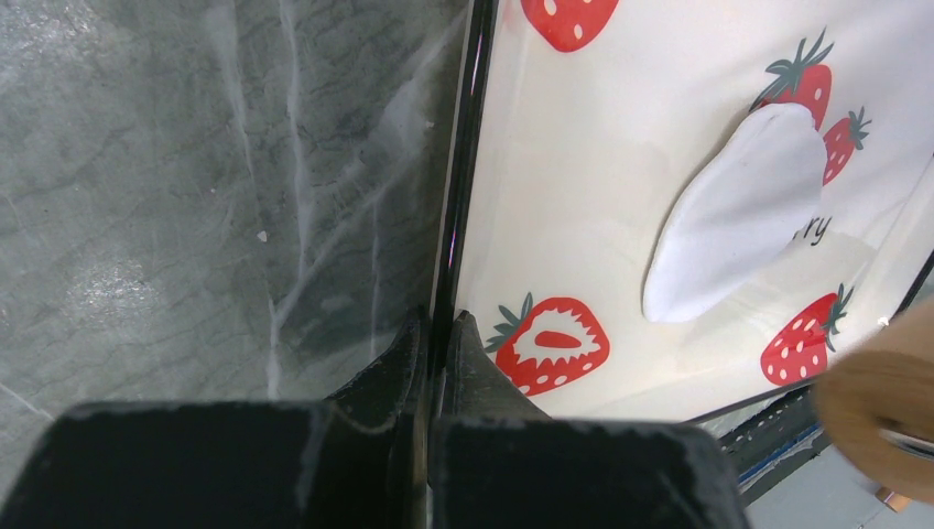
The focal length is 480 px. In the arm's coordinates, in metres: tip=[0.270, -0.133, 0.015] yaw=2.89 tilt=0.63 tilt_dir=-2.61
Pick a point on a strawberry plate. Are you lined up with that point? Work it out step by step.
Strawberry plate: at (627, 79)
Where the gripper would land if lowered vertically: (435, 310)
Offset right in the picture ~ 0.064 m
Offset up in the picture ~ 0.069 m
Picture right, in the arm's axes = (cos(yaw), sin(yaw)) = (cos(2.89), sin(2.89)) = (-0.969, 0.249)
Picture up, in the arm's axes = (-sin(yaw), cos(yaw)) = (-0.249, -0.969)
Move = offset right * picture right + offset up * picture up = 0.064 * (-0.969, 0.249) + 0.069 * (-0.249, -0.969) = (-0.079, -0.051) m
Goal = tip + move = (0.270, -0.133) + (-0.079, -0.051) = (0.191, -0.184) m
Distance to move = sqrt((-0.079)**2 + (-0.051)**2) = 0.094 m
Lined up (within 0.02 m)? 0.094 >= 0.02, so no
